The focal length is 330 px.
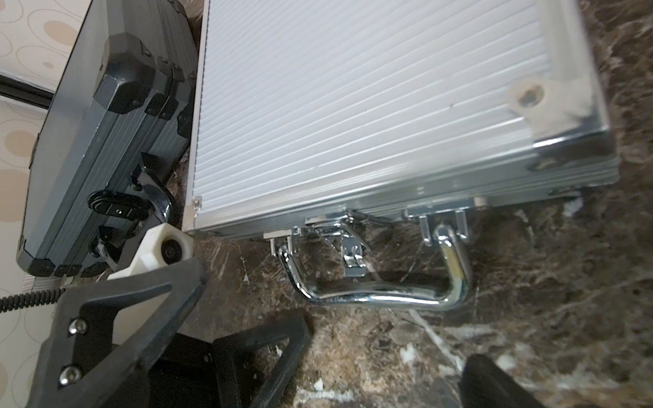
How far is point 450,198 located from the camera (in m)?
0.13

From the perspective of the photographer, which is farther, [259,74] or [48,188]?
[48,188]

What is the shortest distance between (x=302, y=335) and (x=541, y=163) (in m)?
0.15

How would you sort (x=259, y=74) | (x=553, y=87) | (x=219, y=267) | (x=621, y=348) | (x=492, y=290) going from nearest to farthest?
(x=553, y=87) < (x=621, y=348) < (x=492, y=290) < (x=259, y=74) < (x=219, y=267)

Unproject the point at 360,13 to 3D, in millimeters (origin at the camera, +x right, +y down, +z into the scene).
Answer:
(14, -76, 139)

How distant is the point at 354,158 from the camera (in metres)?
0.13

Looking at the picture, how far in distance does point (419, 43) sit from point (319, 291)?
0.445 ft

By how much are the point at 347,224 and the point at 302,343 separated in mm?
86

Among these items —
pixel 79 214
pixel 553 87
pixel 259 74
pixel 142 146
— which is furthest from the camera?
pixel 79 214

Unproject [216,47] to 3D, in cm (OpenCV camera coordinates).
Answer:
(-7.6, -10.1, 21.8)

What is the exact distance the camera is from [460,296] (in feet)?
0.49

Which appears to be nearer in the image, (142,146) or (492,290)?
(492,290)

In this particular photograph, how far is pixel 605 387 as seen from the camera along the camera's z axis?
12.4cm

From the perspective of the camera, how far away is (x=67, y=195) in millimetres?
324

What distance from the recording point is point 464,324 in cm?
15.5

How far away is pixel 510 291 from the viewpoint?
5.72 inches

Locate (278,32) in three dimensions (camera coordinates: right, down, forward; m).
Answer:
(-0.027, -0.088, 0.175)

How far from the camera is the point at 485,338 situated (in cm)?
14.9

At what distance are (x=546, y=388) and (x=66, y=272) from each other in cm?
50.2

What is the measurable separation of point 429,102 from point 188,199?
0.513 ft

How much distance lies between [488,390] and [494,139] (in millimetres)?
61

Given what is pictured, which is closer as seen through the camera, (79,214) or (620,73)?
(620,73)

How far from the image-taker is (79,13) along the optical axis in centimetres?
53.7
